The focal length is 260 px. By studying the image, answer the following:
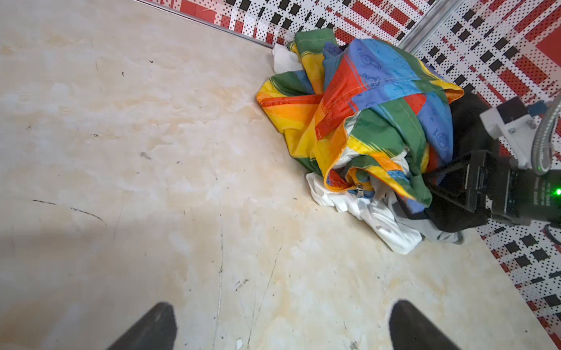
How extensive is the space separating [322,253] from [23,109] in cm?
32.1

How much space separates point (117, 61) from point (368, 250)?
391 mm

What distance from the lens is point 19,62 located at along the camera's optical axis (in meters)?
0.249

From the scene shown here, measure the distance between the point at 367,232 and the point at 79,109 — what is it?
37.4cm

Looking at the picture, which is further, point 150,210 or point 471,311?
point 471,311

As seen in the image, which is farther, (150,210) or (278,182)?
(278,182)

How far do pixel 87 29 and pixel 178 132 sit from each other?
0.543ft

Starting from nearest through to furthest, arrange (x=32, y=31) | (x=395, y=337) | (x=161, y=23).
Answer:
1. (x=395, y=337)
2. (x=32, y=31)
3. (x=161, y=23)

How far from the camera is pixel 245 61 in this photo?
1.530ft

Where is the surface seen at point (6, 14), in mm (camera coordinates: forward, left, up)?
(270, 283, 155)

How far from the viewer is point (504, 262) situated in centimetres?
60.5

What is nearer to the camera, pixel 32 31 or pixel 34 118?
pixel 34 118

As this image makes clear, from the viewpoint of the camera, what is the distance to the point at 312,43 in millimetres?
478

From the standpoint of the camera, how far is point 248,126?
14.75 inches

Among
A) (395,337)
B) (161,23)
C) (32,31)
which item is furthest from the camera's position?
(161,23)

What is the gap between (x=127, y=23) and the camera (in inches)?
14.09

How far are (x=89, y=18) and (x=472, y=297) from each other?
26.92 inches

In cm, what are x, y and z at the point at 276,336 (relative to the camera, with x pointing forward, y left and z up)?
(23.9, 0.3, -13.5)

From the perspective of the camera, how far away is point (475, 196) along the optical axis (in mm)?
308

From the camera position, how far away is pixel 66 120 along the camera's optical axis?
0.243 m

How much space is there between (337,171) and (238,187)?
0.141m

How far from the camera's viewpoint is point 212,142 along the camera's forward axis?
323 mm

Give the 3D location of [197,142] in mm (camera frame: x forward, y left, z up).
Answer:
(312, 98, 37)
